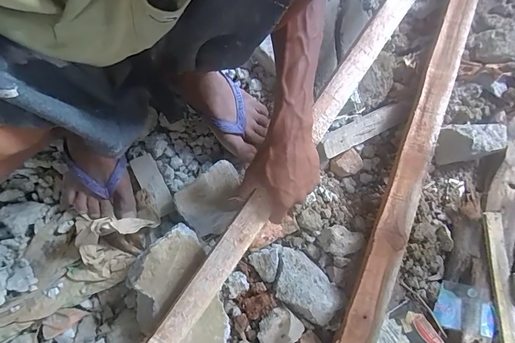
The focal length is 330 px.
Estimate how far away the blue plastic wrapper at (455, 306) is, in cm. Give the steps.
Opposite edges: (432, 309), (495, 321)
Physical size ≈ 10.7 cm
Size in the image = √((495 - 432)² + (321 - 309)²) = 64 px
Distance = focal length × physical size / size in the image = 330 × 10.7 / 64 = 55.2 cm
